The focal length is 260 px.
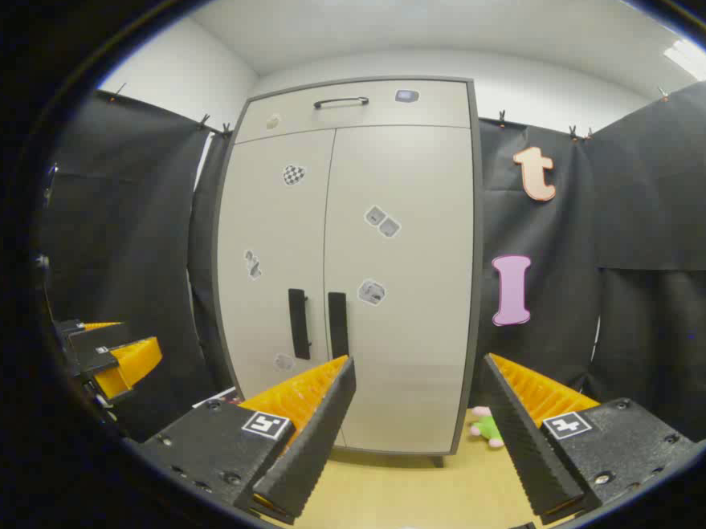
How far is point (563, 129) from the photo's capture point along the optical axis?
834mm

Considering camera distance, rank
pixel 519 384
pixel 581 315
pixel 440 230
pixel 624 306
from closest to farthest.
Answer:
pixel 519 384
pixel 440 230
pixel 624 306
pixel 581 315

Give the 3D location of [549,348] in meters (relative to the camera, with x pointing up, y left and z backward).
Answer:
(-0.457, -0.869, -0.859)

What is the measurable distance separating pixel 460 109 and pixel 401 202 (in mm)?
268

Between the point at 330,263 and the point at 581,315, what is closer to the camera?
the point at 330,263

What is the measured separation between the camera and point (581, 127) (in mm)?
792

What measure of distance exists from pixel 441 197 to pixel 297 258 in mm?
289

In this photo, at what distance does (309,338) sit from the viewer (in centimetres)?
48.6

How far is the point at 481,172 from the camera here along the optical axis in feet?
1.275

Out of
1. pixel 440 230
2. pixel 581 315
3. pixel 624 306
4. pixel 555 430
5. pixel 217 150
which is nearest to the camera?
pixel 555 430

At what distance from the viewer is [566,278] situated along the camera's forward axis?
837 millimetres

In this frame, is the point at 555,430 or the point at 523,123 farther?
the point at 523,123

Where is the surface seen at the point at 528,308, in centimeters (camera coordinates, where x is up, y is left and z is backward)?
(-22.0, -72.4, -88.4)

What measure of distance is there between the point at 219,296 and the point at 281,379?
0.244 m

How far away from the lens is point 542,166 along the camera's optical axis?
851mm

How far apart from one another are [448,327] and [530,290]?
731 mm

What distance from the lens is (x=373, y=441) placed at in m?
0.481

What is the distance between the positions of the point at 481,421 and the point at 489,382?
80.4cm

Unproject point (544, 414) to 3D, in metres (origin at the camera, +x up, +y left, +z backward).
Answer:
(-0.071, -0.071, -0.065)

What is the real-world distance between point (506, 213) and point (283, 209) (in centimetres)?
87.4

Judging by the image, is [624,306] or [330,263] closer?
[330,263]

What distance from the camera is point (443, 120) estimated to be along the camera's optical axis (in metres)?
0.410

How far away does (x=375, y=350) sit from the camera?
453mm
